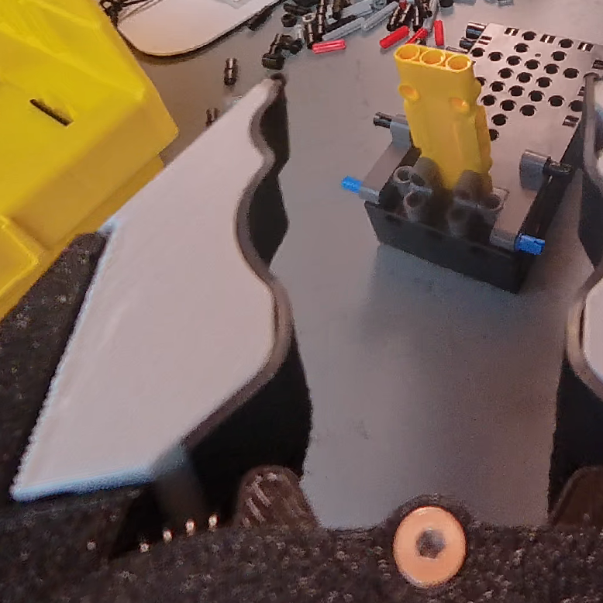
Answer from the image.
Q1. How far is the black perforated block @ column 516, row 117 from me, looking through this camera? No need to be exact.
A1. Roughly 21 cm.

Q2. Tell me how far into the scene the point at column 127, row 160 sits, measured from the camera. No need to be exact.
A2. Roughly 25 cm.

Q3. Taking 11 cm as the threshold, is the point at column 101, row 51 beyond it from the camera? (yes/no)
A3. Yes.

